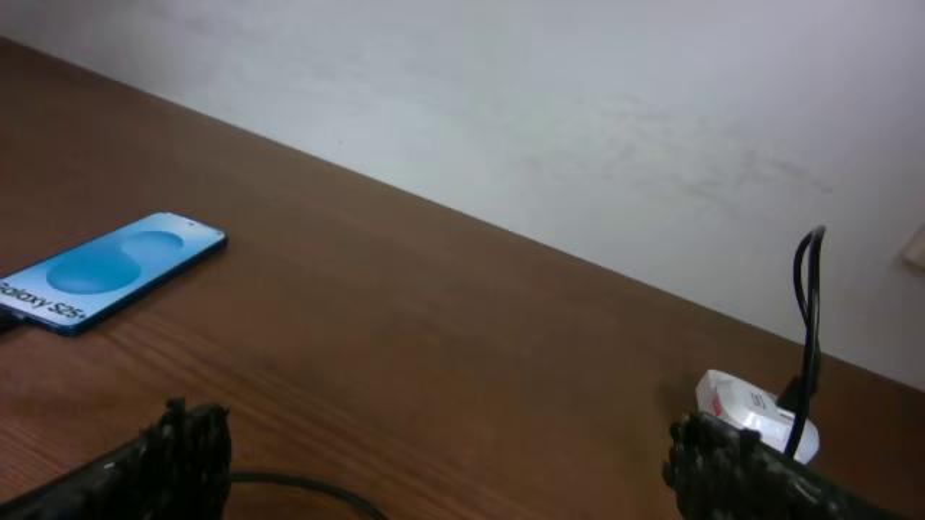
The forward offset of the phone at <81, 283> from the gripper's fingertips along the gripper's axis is 21.9 cm.
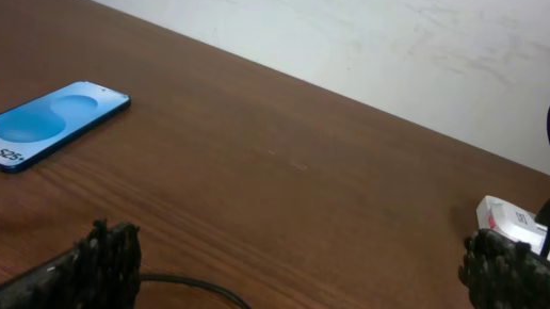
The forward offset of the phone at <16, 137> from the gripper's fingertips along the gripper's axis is 21.0 cm.
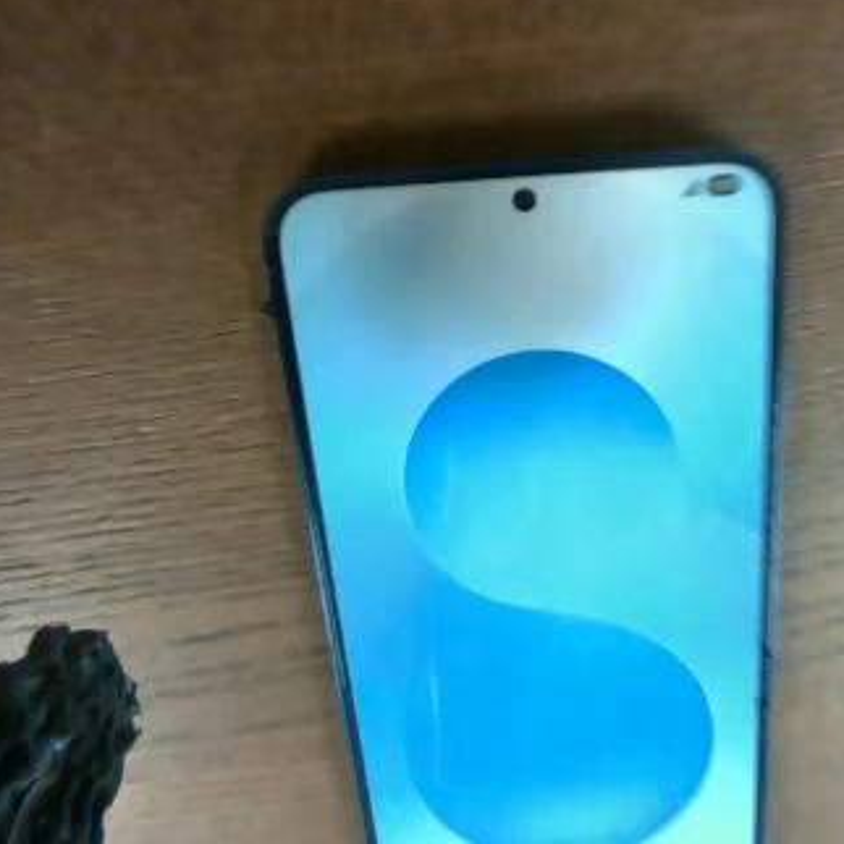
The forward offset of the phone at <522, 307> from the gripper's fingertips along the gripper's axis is 4.5 cm.
